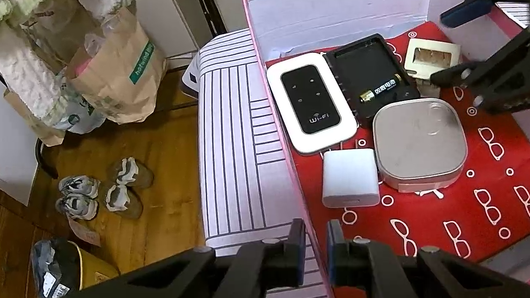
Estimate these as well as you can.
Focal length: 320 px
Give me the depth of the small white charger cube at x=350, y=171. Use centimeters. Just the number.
24.0

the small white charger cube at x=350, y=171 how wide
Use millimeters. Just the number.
41

